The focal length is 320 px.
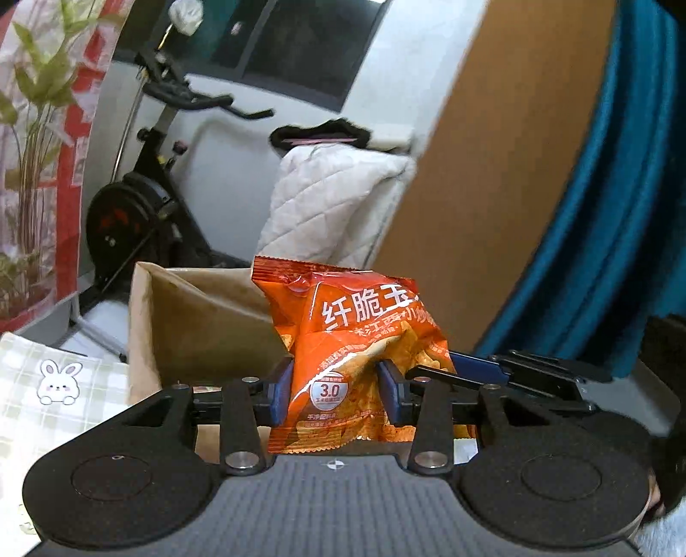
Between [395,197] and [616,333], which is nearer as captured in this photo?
[616,333]

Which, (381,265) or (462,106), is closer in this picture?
(462,106)

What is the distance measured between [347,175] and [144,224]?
751 millimetres

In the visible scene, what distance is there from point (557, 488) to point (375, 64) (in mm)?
1359

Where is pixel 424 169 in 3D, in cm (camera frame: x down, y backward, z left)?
(-23.9, -55.9, -15.8)

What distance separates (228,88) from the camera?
1.120m

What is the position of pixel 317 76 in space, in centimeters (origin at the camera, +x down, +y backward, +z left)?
(-93.3, -114.3, 9.4)

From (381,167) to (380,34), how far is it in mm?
772

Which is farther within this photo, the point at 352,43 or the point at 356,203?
the point at 352,43

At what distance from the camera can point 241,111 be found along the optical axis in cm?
106.8

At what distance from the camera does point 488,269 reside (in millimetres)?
592

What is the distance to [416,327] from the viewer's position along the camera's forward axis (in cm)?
15.6

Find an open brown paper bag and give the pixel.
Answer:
[202,326]

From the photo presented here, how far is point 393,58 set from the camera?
997 mm

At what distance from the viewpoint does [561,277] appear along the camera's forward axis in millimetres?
539

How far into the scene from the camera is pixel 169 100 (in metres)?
0.675

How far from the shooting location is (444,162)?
21.39 inches

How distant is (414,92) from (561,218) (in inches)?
32.26
